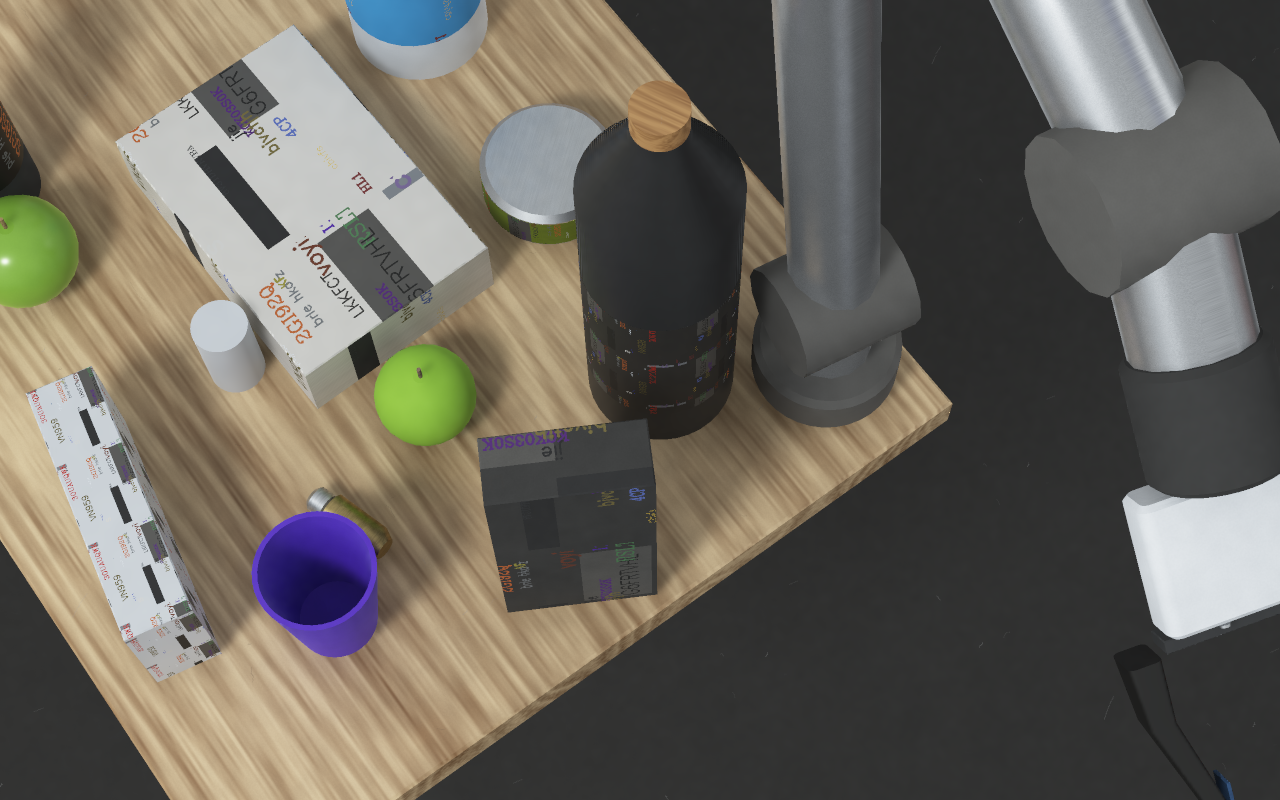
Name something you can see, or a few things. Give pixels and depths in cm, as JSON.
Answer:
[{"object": "can", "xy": [536, 170], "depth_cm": 131.2}, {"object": "cylinder", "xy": [228, 346], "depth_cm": 124.1}]

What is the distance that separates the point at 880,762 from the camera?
2.019 metres

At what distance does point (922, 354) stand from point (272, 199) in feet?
3.381

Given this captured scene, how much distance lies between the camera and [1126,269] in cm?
79.8

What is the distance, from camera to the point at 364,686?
1223 mm

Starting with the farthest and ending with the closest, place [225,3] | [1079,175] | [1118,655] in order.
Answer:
[225,3], [1118,655], [1079,175]

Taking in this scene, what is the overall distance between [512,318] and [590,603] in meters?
0.189

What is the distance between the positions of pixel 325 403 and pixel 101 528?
172 mm

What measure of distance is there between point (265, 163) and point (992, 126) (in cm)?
116.5

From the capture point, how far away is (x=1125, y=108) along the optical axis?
79.3 cm

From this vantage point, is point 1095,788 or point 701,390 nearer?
point 701,390

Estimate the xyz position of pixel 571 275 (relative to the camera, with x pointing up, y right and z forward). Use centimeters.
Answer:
(7.7, -4.2, 132.3)

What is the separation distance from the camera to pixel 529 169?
1.313m

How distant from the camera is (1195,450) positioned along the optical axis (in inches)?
32.61

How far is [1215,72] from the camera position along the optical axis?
80.9 cm

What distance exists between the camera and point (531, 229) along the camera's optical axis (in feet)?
4.301

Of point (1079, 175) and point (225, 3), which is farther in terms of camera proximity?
point (225, 3)

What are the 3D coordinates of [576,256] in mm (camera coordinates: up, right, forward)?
(89, -39, 1328)
